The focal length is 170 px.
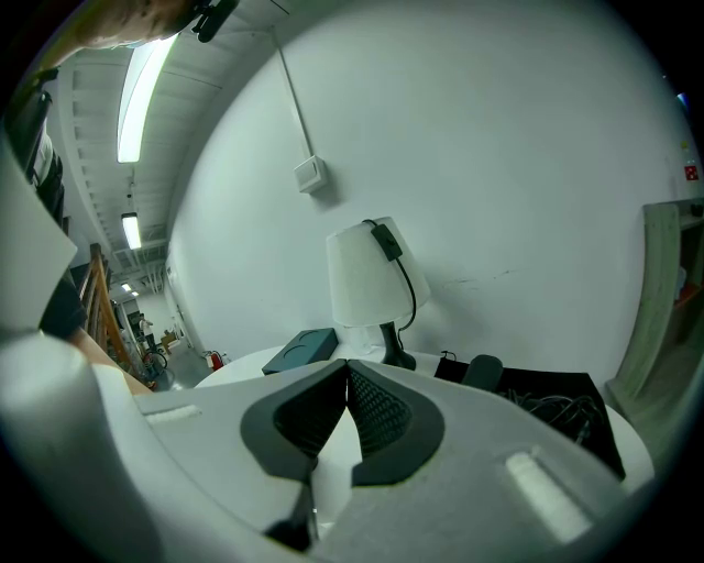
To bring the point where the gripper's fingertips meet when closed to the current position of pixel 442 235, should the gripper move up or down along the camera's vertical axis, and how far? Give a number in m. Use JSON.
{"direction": "up", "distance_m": 0.157}

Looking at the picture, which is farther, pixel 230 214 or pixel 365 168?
pixel 230 214

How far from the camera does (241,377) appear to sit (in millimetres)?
523

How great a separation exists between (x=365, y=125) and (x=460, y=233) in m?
0.391

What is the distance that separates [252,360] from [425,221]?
0.854 m

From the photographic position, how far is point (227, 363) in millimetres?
1539

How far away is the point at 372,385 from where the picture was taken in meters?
0.078

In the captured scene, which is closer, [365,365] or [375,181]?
[365,365]

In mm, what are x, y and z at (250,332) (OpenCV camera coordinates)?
(-644, 356, 960)

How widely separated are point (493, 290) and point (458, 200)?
0.241m

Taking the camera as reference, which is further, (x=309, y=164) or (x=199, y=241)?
(x=199, y=241)

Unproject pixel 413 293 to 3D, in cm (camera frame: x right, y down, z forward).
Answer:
(10.3, 2.4, 25.8)

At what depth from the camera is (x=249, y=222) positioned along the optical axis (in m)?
0.687

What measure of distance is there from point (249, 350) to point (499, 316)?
1.410 m

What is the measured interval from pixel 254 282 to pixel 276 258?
239 millimetres

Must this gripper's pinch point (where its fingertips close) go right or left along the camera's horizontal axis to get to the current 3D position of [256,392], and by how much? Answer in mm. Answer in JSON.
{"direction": "left", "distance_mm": 37}

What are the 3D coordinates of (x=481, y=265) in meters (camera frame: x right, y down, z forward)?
(0.324, -0.031, 0.345)

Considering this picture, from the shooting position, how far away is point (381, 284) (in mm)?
268

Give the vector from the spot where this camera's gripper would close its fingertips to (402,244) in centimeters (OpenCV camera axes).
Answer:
(9.9, -11.1, 17.2)

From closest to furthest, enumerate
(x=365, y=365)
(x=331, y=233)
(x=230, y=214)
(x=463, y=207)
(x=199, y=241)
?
(x=365, y=365) < (x=463, y=207) < (x=331, y=233) < (x=230, y=214) < (x=199, y=241)

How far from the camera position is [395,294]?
0.266 metres

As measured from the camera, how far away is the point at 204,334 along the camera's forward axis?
178.7cm

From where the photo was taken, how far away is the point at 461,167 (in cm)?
30.6

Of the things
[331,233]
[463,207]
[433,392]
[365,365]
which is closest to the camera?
[433,392]

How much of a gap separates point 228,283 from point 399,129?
3.863 ft

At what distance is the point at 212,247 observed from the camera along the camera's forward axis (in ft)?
3.132

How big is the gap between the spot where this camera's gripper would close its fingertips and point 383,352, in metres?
0.439
